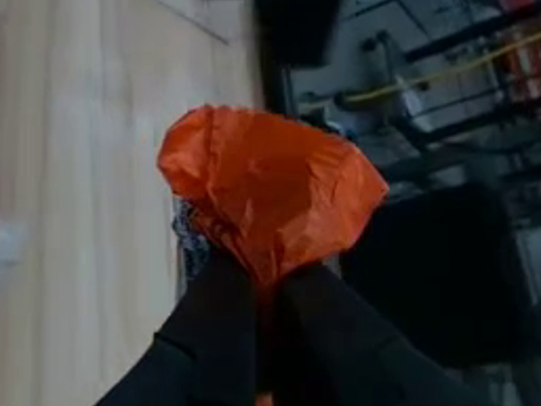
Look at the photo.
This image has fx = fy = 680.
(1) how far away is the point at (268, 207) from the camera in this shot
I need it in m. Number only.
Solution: 0.102
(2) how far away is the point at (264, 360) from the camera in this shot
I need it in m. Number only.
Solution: 0.090
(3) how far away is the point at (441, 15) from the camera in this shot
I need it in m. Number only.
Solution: 3.870
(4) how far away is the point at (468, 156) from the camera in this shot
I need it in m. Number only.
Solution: 2.861
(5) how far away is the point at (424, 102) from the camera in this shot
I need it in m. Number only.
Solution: 3.517
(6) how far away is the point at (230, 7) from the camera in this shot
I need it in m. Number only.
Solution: 0.530
